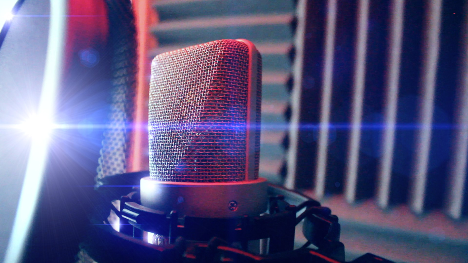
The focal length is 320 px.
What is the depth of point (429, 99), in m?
0.188
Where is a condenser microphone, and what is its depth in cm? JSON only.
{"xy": [206, 132], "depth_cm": 13.1}
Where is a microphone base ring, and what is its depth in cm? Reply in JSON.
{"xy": [206, 198], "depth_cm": 12.5}
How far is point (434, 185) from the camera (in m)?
0.190
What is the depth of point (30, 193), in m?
0.127
